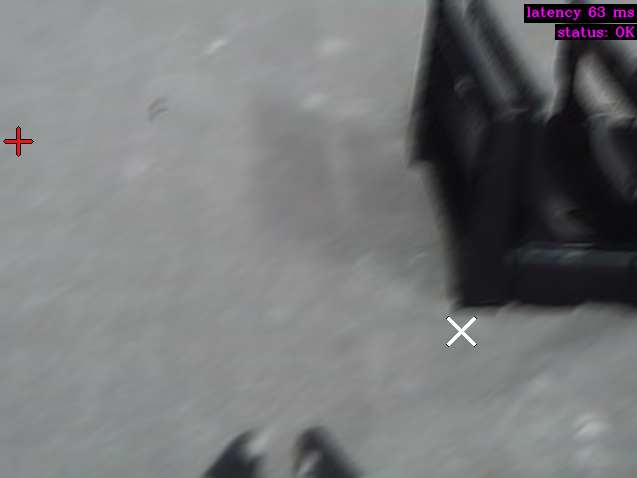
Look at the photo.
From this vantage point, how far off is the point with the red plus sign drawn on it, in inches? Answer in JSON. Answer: {"result_in": 16.7}
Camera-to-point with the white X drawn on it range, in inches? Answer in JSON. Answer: {"result_in": 13.2}
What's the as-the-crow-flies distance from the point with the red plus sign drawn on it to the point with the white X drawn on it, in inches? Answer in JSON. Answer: {"result_in": 8.5}
